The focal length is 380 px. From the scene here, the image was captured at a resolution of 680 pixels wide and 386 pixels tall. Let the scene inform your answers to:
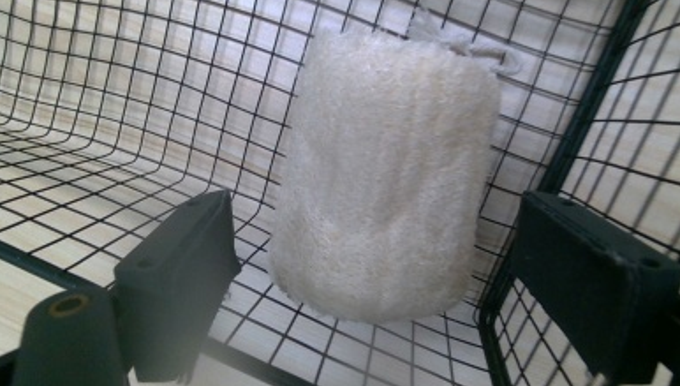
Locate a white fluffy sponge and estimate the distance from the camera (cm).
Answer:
[386, 180], 9.9 cm

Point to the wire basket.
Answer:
(99, 110)

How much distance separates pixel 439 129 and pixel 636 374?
0.062 metres

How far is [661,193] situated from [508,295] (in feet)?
0.221

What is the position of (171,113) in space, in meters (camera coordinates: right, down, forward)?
(-0.079, -0.037, 0.179)

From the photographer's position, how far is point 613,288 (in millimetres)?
64

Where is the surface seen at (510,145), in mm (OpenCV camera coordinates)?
(66, -19, 148)

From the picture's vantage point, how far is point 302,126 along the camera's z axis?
10.9 centimetres

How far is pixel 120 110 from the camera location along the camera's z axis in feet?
0.607

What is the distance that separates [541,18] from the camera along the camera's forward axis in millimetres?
138

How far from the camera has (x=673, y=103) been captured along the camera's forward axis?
13.5 centimetres

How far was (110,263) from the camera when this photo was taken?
8.01 inches

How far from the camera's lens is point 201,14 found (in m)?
0.167

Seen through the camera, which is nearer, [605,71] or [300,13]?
[605,71]

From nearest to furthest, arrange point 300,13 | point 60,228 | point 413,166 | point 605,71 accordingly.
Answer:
point 413,166 → point 605,71 → point 300,13 → point 60,228

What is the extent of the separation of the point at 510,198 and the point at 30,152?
237 millimetres

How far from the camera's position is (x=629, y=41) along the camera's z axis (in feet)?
0.434

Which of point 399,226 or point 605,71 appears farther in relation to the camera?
point 605,71

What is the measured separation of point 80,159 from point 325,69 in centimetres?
16.1
